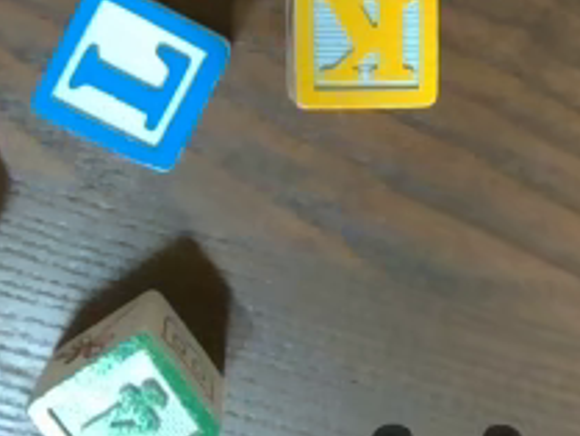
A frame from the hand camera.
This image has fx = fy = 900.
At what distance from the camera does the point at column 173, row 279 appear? 226 mm
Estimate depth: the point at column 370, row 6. 185 mm
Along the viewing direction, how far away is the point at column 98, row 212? 221 mm
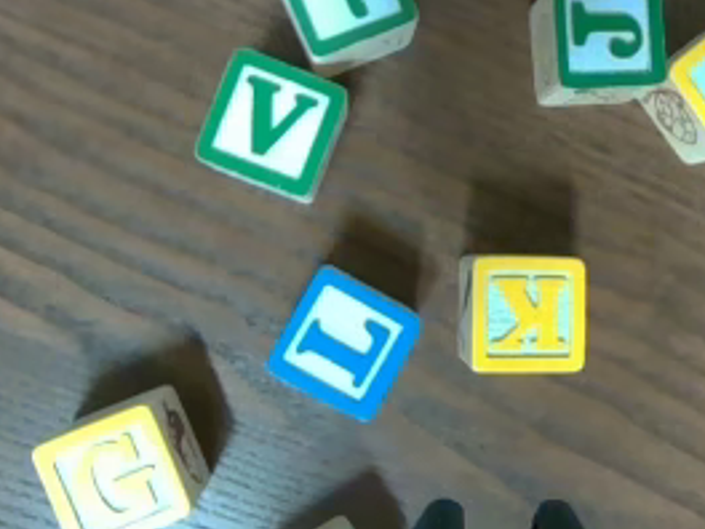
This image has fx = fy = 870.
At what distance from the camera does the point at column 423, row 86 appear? 251 mm
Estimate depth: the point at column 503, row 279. 222 mm
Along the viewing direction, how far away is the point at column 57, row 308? 253 mm
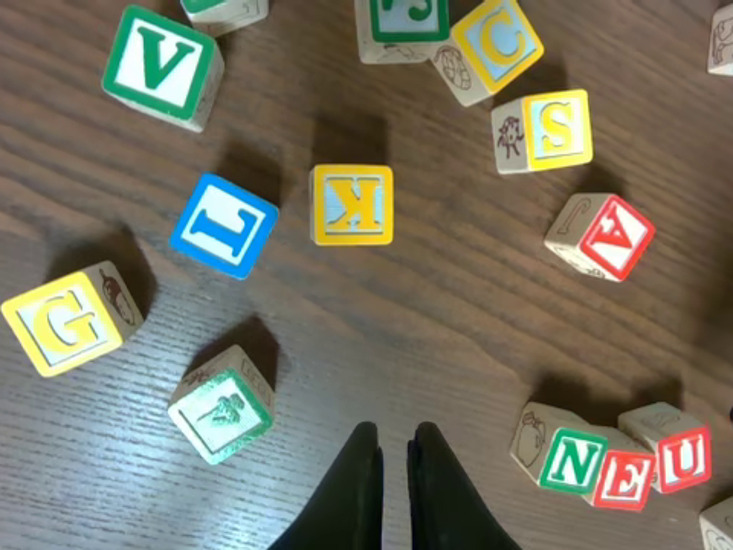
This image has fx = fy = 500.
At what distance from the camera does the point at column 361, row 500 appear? 65 mm
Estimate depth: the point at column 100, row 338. 180 mm
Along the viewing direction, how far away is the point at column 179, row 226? 179 mm
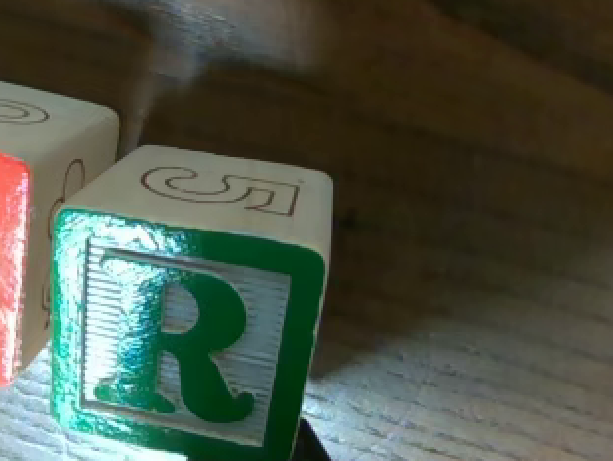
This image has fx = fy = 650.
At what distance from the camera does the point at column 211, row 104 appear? 92 mm
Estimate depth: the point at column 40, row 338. 80 mm
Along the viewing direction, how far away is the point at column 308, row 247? 67 mm
